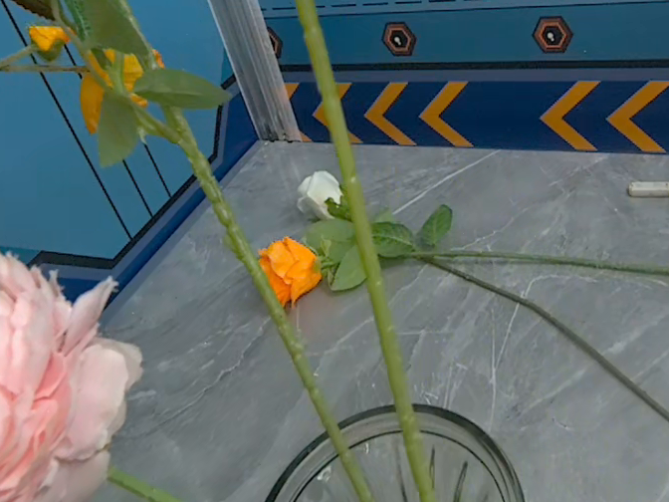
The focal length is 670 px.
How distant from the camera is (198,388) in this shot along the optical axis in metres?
0.633

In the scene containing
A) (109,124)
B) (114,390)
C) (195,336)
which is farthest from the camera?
(195,336)

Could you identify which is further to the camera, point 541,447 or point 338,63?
point 338,63

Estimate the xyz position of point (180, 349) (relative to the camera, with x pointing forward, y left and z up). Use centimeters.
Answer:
(67.8, 13.5, -8.1)

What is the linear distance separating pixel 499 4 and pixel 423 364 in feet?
1.325

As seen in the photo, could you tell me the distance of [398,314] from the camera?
62.6 centimetres

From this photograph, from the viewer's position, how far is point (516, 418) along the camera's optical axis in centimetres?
50.8

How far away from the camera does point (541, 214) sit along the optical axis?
0.666m

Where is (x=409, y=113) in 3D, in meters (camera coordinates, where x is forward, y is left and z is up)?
(0.887, -0.105, 0.176)

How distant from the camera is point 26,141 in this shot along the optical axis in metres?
0.694

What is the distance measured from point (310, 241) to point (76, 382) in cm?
50.7

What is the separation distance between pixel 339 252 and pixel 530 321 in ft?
0.676

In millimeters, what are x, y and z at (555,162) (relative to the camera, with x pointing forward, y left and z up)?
(722, -252, 94)

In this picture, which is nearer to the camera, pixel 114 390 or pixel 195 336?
pixel 114 390

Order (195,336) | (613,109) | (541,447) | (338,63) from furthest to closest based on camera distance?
(338,63) → (613,109) → (195,336) → (541,447)

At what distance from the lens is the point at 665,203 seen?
2.050 ft

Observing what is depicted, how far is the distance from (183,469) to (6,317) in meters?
0.418

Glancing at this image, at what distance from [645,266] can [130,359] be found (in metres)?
0.488

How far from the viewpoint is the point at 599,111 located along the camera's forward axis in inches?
29.71

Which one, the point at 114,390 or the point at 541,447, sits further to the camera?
the point at 541,447

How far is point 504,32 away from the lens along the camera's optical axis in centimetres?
75.0

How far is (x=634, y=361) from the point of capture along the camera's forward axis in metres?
0.509

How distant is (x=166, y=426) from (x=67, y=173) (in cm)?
27.5
